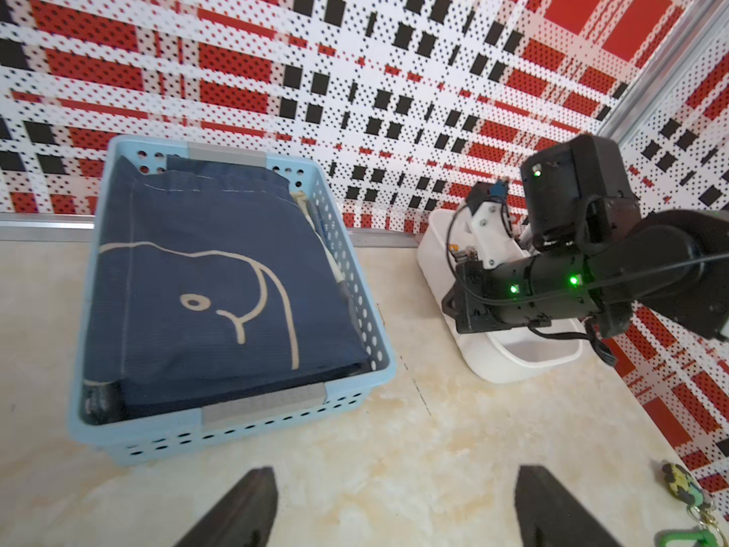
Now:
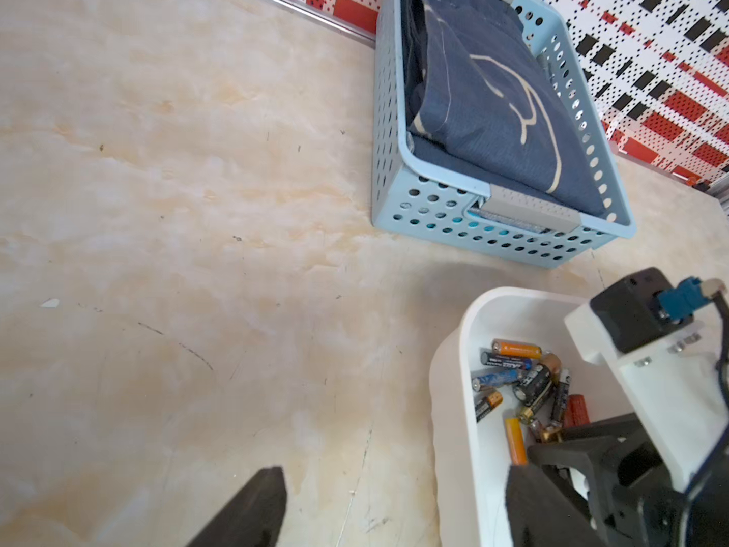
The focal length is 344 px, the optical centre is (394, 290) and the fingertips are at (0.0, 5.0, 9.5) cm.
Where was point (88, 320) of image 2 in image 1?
out of view
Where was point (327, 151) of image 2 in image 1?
[59, 393]
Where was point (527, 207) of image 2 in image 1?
[257, 409]
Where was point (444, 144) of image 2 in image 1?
[145, 384]
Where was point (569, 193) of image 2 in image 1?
[319, 360]
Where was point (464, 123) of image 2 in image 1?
[149, 363]
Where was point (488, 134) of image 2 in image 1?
[189, 356]
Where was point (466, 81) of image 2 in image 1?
[154, 312]
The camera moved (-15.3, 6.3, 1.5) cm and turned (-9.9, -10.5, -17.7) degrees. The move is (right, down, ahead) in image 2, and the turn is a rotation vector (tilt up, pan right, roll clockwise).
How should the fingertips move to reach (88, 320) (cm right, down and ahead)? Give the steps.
Match in image 1: out of view, so can't triangulate
Estimated depth ≈ 18.6 cm
Right of the camera ≈ -16.7 cm
Down from the camera ≈ 1.5 cm
From the fingertips = (right, down, depth) - fingertips = (-16.7, 1.5, 18.6) - (0.0, 5.0, 9.5) = (-16.7, -3.5, 9.1) cm
Between the fingers? no
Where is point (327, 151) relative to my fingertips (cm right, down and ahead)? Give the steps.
Match in image 1: (59, 393)
Lens distortion: small
Without the rotation = (59, 393) rotated by (9.9, 10.5, 17.7) degrees = (162, 241)
Disparity in x = 162 - 327 = -165 px
Pixels from centre = 162 - 394 = -232 px
Depth = (focal length × move right - pixels from centre × move ahead) / disparity = (344 × (-15.3) - (-232) × 1.5) / (-165) = (-5263.2 - (-348)) / (-165) = -4915.2 / (-165) = 29.8 cm
Right of the camera ≈ -5.8 cm
Down from the camera ≈ -11.3 cm
From the fingertips = (right, down, depth) - fingertips = (-5.8, -11.3, 29.8) - (0.0, 5.0, 9.5) = (-5.8, -16.3, 20.3) cm
Between the fingers? no
